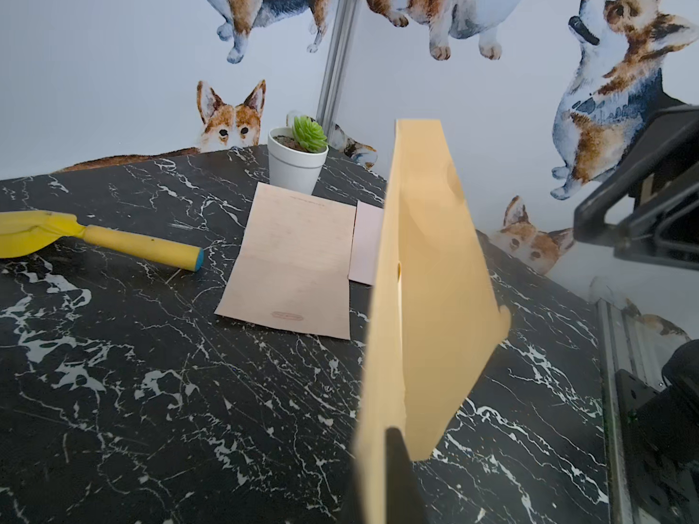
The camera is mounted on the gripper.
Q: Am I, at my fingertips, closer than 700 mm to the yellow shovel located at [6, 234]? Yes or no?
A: yes
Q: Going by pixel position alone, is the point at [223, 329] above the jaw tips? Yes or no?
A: yes
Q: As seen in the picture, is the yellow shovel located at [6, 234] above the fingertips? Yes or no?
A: yes
